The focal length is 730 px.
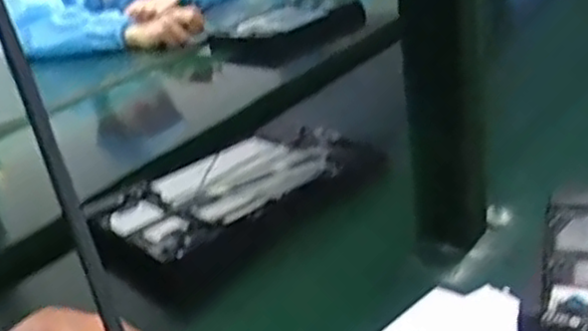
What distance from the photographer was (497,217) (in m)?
0.559

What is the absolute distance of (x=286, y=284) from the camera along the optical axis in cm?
58.3

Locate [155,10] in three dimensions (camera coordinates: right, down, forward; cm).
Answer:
(-26.3, -29.4, 140.2)

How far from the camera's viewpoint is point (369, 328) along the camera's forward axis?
0.514 m

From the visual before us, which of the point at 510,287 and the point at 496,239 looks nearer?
the point at 510,287

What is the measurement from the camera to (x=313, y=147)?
0.700 meters

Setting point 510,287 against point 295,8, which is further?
point 295,8

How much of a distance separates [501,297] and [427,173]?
0.335 ft

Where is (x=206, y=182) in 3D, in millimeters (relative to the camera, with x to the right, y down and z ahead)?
(-78, 16, 657)

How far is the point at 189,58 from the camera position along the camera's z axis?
122.0 centimetres

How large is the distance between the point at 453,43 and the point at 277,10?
2.881 feet

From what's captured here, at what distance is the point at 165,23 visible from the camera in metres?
1.213

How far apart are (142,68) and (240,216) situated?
73.2 centimetres

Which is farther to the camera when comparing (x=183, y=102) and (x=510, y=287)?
(x=183, y=102)

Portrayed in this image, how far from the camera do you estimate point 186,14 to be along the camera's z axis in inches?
47.00

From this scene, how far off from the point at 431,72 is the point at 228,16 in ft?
3.607

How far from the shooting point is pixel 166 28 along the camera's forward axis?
1215 mm

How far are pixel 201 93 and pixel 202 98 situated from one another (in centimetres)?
1.4

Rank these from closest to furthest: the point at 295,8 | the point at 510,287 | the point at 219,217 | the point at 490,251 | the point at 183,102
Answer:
the point at 510,287
the point at 490,251
the point at 219,217
the point at 295,8
the point at 183,102

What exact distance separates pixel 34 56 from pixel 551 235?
1.056m

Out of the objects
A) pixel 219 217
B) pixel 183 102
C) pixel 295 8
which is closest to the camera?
pixel 219 217

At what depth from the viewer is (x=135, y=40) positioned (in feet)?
4.065

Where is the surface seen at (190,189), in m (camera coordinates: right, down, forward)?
(-0.092, 0.022, 0.651)
